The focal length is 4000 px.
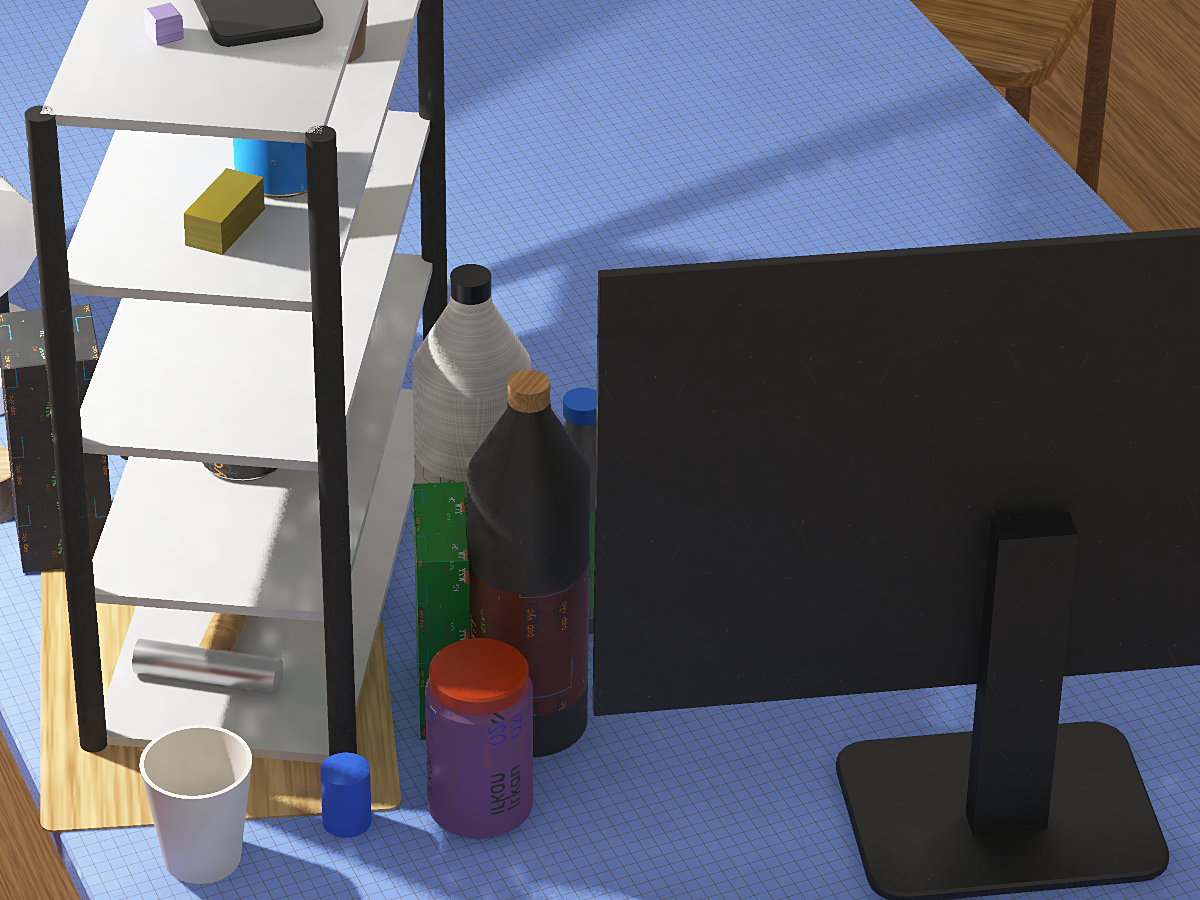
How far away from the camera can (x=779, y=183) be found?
141.44 inches

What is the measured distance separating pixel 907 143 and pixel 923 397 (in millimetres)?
1008

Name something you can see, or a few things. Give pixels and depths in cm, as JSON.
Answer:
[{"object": "bottle", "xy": [534, 555], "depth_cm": 284.8}, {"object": "jar", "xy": [479, 738], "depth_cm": 282.5}]

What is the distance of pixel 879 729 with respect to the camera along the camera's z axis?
2992 millimetres

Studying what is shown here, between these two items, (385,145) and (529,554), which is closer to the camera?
(529,554)

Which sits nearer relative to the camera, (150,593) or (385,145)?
(150,593)

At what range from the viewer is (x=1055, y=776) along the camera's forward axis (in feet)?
9.633

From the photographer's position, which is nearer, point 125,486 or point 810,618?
point 810,618

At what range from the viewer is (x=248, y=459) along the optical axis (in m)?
2.790

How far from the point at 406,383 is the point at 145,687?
446 millimetres

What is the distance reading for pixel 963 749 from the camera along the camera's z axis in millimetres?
2959

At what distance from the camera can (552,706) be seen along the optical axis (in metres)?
2.937

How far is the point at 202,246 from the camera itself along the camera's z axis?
2751 mm

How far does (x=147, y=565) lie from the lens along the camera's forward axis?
290.6cm

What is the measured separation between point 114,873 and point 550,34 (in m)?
1.209

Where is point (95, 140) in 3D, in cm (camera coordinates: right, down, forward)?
(-45.9, -28.1, 363.8)

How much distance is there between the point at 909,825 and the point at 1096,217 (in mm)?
845

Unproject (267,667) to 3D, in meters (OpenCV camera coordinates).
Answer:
(-0.248, 0.162, 2.986)
